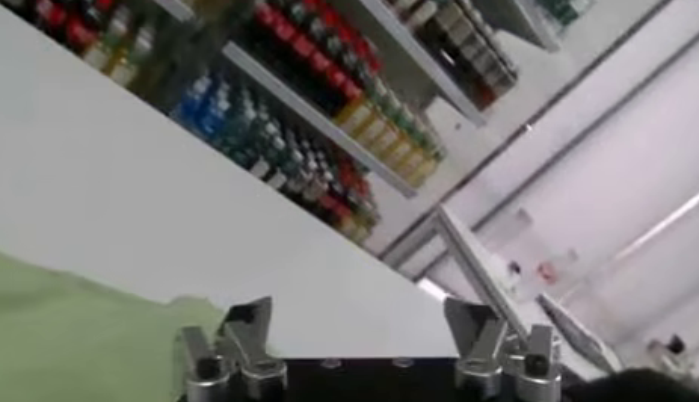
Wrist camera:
Okay, the green cloth at column 11, row 361 versus the point at column 517, row 89: which one's closer to the camera?
Answer:
It looks like the green cloth at column 11, row 361 is nearer.
Quick one: depth of the point at column 615, row 321?
Answer:
11.4 feet.
Is it the case that the point at column 497, row 46 is closer to the camera than the point at column 618, row 112?
Answer:
Yes.
